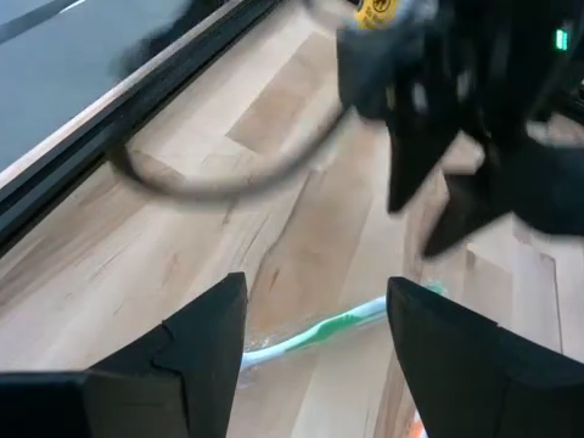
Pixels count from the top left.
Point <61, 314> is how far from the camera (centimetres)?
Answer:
Approximately 20.2 cm.
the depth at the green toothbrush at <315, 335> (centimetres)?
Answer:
24.1 cm.
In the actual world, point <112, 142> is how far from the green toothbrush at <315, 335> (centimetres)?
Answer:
Approximately 18.7 cm.
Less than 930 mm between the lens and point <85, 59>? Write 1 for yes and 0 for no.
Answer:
0
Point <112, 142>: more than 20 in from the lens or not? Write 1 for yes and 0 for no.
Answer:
0
